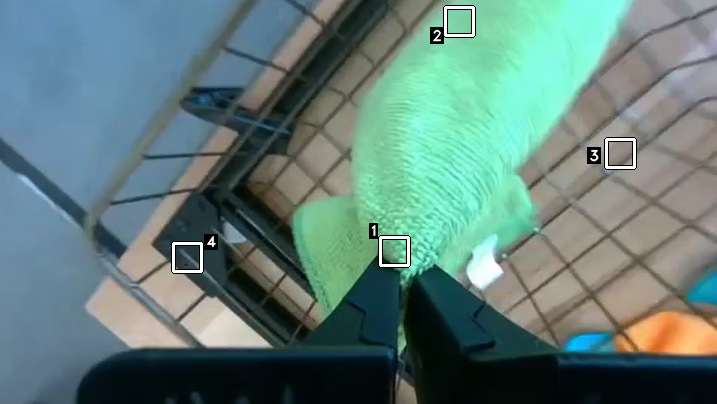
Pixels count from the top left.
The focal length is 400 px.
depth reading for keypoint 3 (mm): 240
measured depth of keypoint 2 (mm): 128
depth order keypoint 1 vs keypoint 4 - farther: keypoint 4
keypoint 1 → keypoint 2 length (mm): 81
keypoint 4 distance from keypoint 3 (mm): 294
